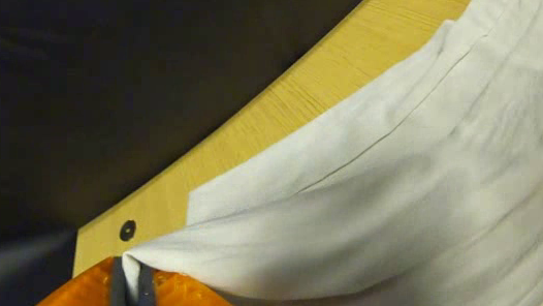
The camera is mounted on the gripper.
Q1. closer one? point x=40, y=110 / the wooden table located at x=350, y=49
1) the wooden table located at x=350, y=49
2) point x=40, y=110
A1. 2

